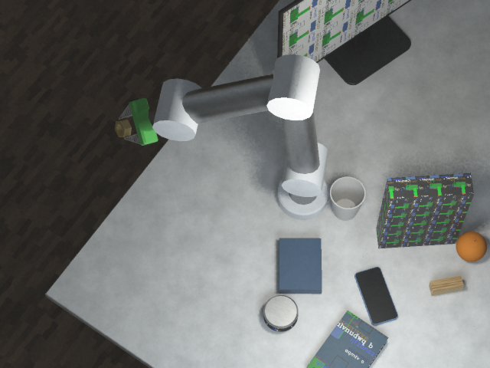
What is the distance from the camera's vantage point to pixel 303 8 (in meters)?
2.919

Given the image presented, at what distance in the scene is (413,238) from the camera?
3049mm

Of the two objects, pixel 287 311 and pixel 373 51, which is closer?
pixel 287 311

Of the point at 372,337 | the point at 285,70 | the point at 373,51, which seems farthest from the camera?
the point at 373,51

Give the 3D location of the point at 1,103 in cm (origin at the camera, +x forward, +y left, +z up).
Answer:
(428.9, 84.3, 28.0)

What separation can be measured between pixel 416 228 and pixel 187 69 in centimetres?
156.9

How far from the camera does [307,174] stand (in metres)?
2.944

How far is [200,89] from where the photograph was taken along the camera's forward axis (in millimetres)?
2736

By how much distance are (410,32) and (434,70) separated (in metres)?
0.130

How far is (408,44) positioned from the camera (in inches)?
130.99

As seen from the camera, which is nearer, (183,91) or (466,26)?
(183,91)

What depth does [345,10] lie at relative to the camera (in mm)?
3080

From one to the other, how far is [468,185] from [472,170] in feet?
1.183

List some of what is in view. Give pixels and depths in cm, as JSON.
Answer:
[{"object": "box", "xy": [423, 210], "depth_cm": 288.9}, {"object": "phone", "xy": [376, 296], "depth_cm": 303.5}]

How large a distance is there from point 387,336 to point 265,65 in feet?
2.685

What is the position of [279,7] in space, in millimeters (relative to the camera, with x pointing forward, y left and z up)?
(3392, -93, 484)

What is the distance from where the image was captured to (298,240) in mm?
3076

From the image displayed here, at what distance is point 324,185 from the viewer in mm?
3130
